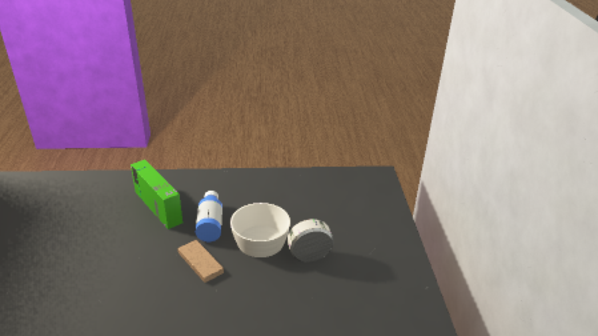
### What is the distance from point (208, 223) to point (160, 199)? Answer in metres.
0.116

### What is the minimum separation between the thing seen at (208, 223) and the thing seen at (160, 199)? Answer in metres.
0.034

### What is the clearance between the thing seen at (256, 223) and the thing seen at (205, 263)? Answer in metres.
0.056

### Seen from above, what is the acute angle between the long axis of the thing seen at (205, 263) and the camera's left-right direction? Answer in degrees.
50

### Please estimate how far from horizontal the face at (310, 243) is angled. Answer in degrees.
90

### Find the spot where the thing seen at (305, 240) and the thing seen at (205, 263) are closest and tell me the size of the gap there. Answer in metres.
0.131

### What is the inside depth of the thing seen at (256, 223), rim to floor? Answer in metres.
0.050

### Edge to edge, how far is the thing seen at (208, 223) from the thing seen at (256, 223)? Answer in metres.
0.024

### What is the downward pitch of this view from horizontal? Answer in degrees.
34

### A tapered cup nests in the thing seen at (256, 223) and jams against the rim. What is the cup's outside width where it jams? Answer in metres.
0.114

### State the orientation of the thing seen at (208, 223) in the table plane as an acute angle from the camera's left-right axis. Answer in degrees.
86

